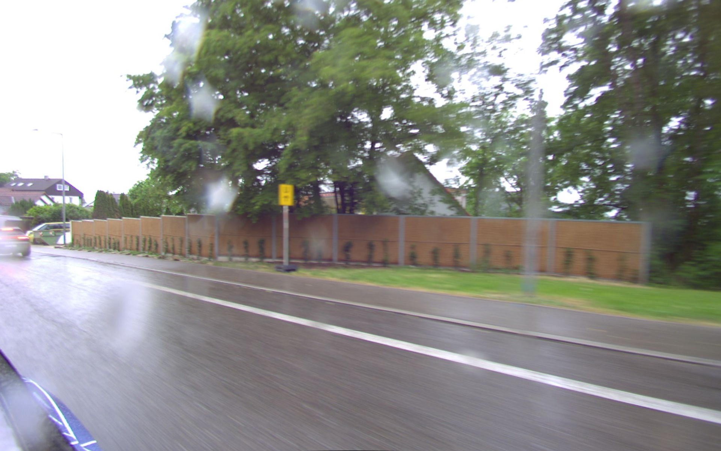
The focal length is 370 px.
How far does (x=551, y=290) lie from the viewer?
7.27 m

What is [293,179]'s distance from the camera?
12.1 meters

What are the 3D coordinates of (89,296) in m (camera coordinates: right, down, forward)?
(-5.89, 1.57, 8.31)

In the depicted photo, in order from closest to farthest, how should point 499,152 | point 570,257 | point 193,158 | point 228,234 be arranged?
1. point 570,257
2. point 193,158
3. point 228,234
4. point 499,152

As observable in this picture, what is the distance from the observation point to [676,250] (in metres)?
12.4

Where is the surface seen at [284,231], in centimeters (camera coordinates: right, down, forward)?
(-276, 28, 1458)

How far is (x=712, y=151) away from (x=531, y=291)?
460 inches

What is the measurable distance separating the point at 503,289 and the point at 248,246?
1031 centimetres

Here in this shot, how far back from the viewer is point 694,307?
564 centimetres

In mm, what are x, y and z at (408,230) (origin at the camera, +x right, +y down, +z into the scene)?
(1910, 211, 13505)

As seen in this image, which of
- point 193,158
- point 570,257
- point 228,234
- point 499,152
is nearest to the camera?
point 570,257

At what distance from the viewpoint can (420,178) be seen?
2402cm

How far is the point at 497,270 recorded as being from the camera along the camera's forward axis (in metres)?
12.7

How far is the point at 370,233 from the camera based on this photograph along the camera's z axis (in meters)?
13.8

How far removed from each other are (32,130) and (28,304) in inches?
999

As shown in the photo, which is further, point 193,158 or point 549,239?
point 193,158

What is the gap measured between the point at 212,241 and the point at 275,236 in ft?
9.56

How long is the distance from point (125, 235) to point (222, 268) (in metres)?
12.3

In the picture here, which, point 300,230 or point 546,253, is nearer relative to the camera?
point 546,253

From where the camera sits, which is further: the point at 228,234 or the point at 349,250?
the point at 228,234

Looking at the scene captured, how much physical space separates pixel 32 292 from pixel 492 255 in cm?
1306

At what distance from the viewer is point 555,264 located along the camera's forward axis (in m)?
12.5

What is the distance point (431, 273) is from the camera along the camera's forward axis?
11.0 m
